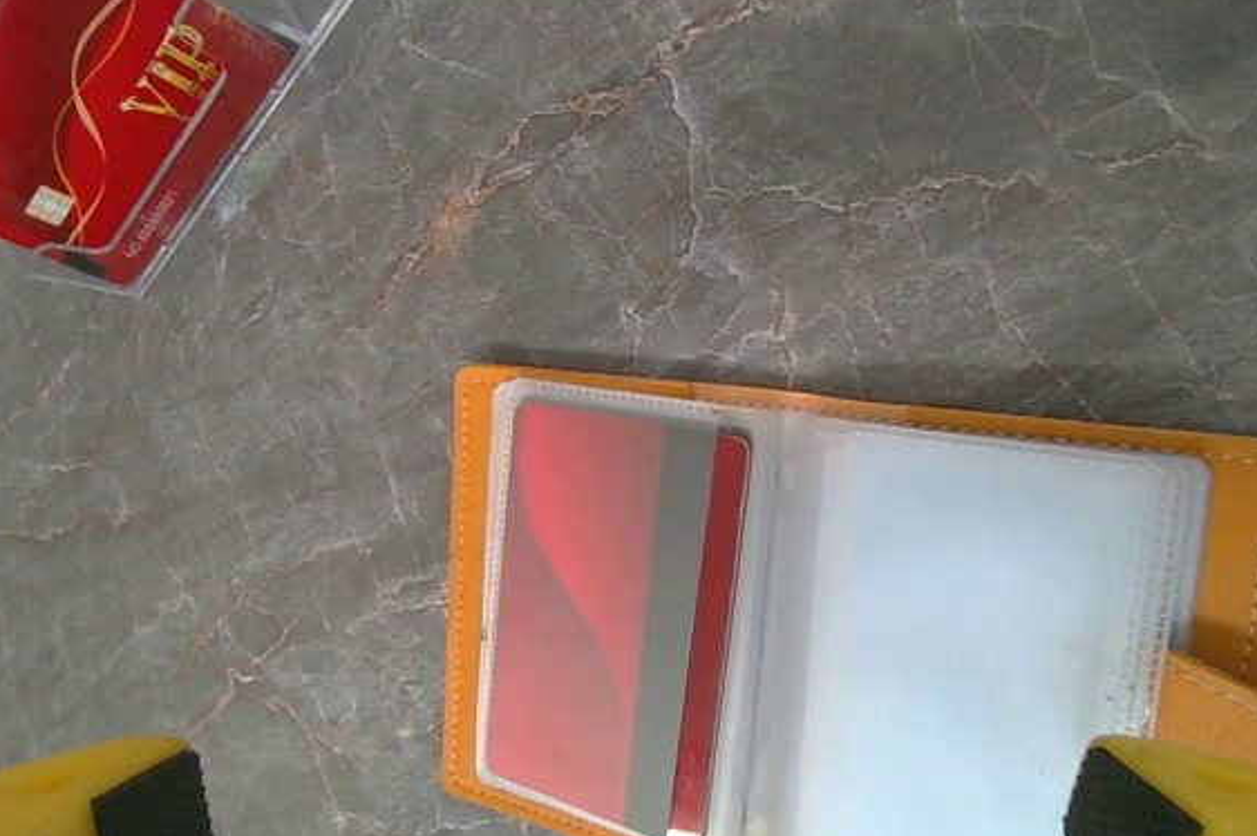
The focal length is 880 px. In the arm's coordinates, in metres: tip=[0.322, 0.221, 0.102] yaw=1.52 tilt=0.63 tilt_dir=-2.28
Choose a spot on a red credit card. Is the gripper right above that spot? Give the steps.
Red credit card: at (620, 499)
Going straight down, the gripper lands at: (841, 611)
Gap right in the image ≈ -0.046 m
Gap up in the image ≈ 0.018 m
Image right, in the arm's axes = (cos(yaw), sin(yaw)) = (cos(1.52), sin(1.52)) = (0.051, 0.999)
Image up, in the arm's axes = (-sin(yaw), cos(yaw)) = (-0.999, 0.051)
Move = gap right × image right + gap up × image up = -0.046 × (0.051, 0.999) + 0.018 × (-0.999, 0.051) = (-0.020, -0.045) m
Target = tip + move = (0.322, 0.221) + (-0.020, -0.045) = (0.302, 0.176) m
Length of the move = √((-0.020)² + (-0.045)²) = 0.049 m
Lined up (within 0.02 m)? 0.049 ≥ 0.02, so no
